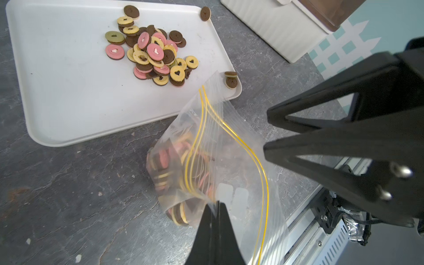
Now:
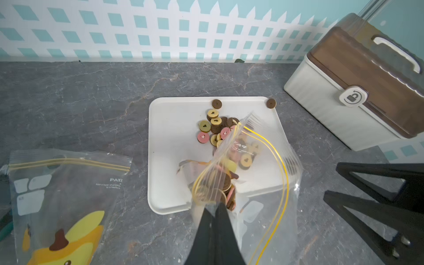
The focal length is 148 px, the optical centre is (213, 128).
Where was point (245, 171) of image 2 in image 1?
[178, 87]
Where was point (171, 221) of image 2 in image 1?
[81, 154]
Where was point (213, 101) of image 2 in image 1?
[126, 7]
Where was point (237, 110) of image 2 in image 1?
[162, 21]
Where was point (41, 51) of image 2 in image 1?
out of view
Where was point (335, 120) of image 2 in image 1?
[273, 29]
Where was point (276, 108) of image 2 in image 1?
[212, 21]
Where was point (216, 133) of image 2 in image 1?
[133, 45]
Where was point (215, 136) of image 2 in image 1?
[132, 48]
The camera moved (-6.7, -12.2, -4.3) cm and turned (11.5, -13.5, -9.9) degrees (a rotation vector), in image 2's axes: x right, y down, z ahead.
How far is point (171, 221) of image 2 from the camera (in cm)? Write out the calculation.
Same point in image 1: (81, 154)
Lens distortion: small, but non-square pixels can throw off triangulation
Depth by eye ≈ 30.1 cm
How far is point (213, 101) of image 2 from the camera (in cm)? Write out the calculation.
Same point in image 1: (126, 7)
Lens distortion: small, but non-square pixels can throw off triangulation
Depth by eye ≈ 44.5 cm
